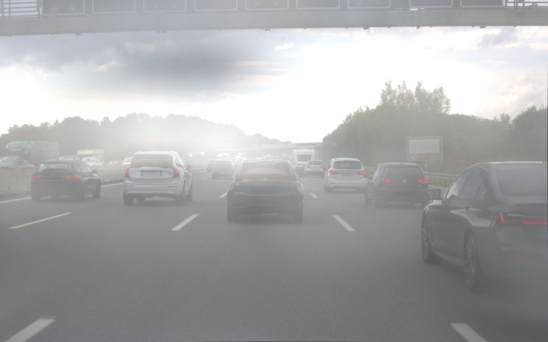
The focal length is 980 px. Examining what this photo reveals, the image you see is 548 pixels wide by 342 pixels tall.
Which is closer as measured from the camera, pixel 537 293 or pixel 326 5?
pixel 537 293

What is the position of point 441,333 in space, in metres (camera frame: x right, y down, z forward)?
(1.50, 1.46, 8.64)

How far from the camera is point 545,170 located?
30.5 ft

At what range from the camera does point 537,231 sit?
9.38m

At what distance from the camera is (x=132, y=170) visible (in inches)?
1163

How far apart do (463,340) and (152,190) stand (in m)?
21.5

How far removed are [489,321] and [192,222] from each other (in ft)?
49.1

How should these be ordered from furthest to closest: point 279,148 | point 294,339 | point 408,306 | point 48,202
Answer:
point 48,202 → point 279,148 → point 408,306 → point 294,339

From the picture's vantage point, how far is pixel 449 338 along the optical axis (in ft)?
28.4

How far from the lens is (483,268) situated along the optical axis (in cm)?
948

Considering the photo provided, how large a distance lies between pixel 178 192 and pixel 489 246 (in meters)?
20.6

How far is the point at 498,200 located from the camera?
31.0ft

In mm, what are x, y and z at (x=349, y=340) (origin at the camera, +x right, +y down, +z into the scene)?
(661, 1480, 8410)

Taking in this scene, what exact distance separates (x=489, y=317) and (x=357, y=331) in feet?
5.41

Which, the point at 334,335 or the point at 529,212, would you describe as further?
the point at 529,212

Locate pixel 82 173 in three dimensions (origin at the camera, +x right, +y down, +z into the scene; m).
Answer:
(-6.22, 0.19, 32.03)

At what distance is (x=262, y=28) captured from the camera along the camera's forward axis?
1319 inches

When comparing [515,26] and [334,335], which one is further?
[515,26]

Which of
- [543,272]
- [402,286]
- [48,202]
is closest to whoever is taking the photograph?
[543,272]

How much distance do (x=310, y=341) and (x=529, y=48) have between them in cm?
2759

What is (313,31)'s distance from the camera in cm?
3365

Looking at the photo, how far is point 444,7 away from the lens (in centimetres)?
3334

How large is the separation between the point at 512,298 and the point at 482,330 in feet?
1.42
